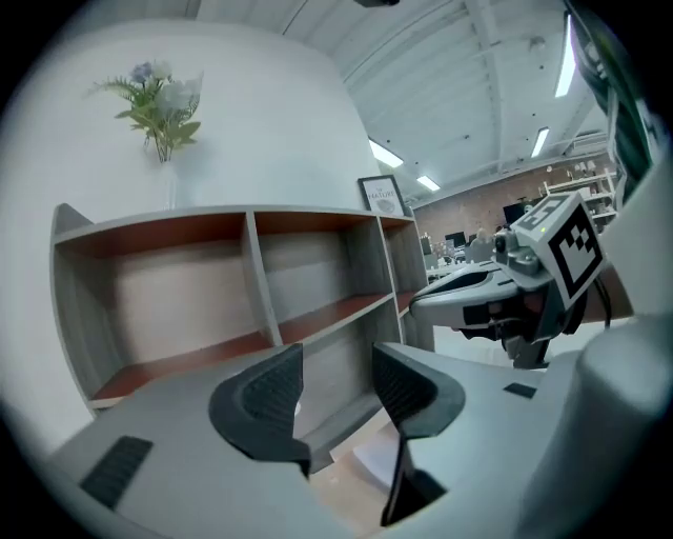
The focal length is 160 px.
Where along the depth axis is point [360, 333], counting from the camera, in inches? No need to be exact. 19 in, roughly.
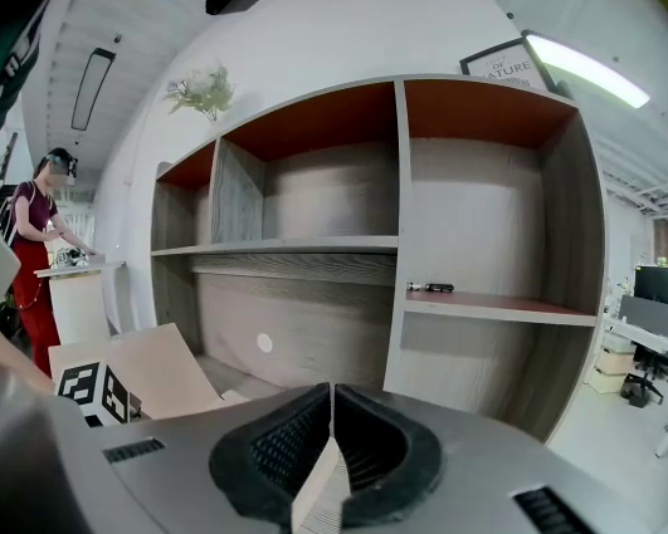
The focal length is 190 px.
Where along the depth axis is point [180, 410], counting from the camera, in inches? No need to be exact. 10 in, roughly.
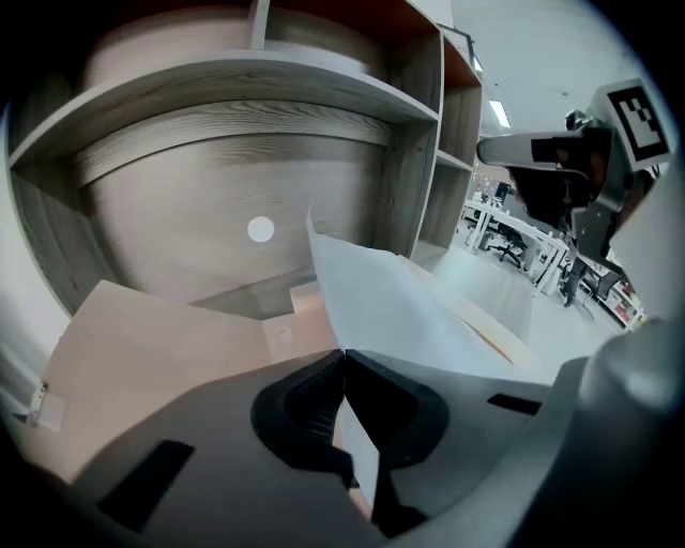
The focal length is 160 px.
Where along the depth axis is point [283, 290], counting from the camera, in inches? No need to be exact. 12 in, roughly.
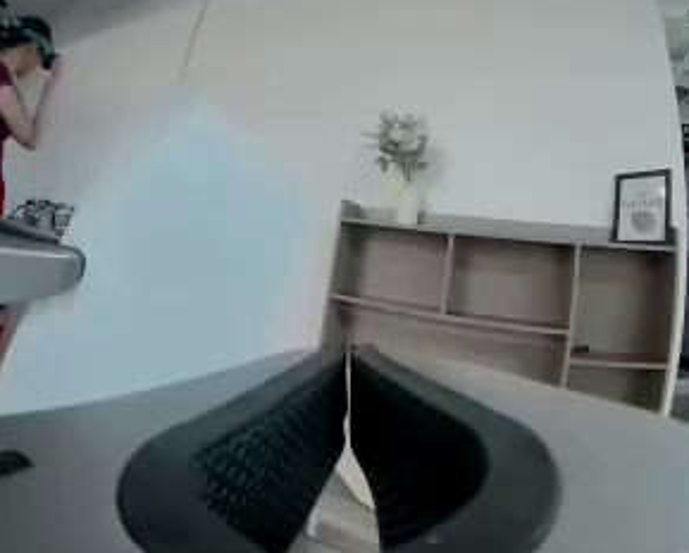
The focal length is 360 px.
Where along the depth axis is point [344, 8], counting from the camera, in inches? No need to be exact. 47 in, roughly.
